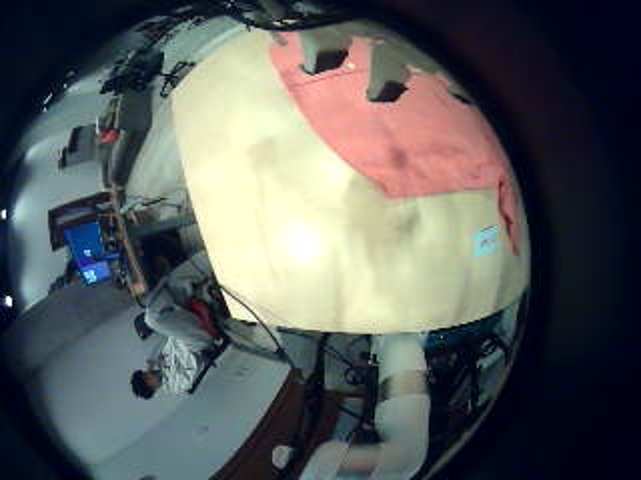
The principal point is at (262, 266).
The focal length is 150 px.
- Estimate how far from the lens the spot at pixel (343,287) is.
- 233 mm
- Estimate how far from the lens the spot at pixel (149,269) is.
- 1345 mm
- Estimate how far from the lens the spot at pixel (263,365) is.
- 1542 mm
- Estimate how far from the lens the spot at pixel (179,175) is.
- 1397 mm
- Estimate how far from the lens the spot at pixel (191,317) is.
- 922 mm
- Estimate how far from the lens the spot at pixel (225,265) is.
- 365 mm
